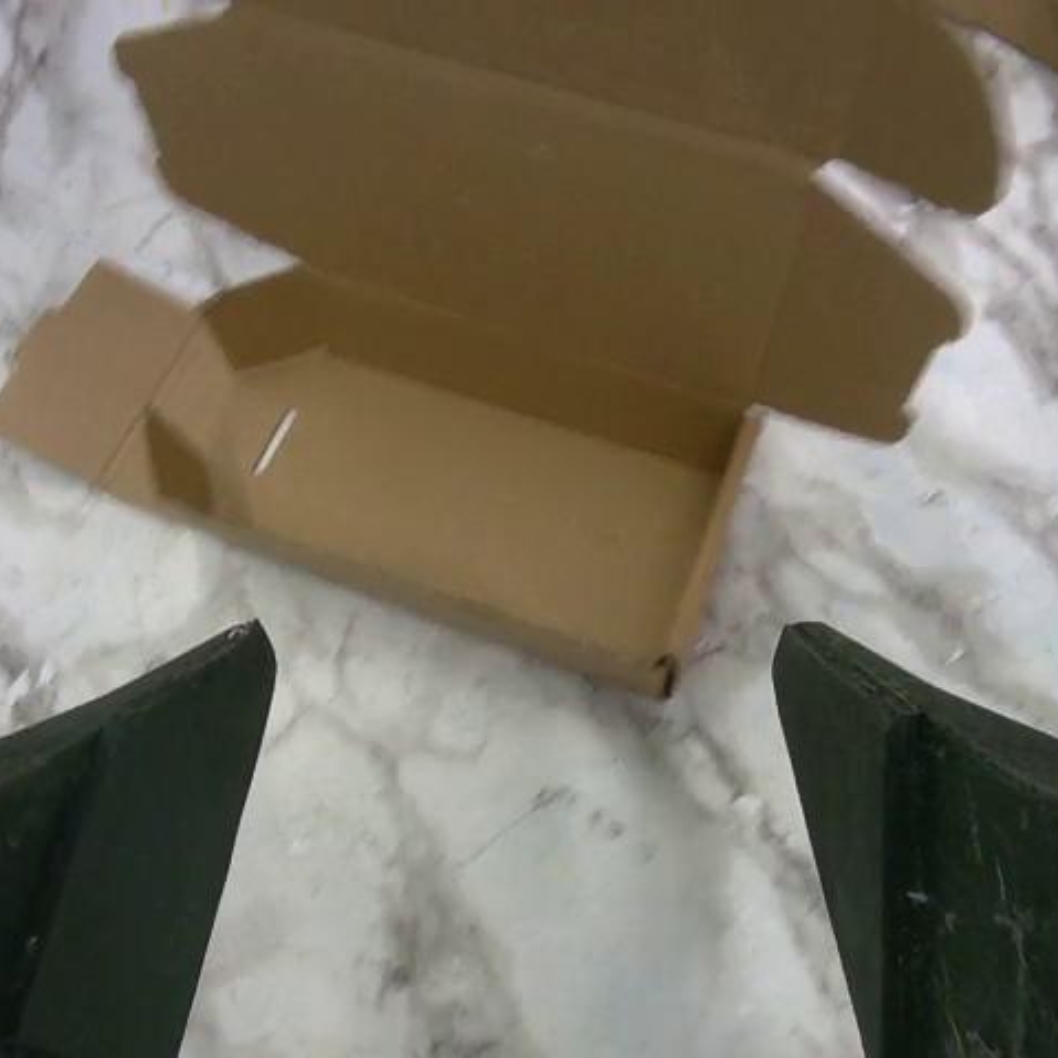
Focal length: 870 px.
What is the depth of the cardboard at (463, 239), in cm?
27.6
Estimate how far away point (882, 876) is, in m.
0.10
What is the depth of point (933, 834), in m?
0.09
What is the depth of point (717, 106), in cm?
20.3
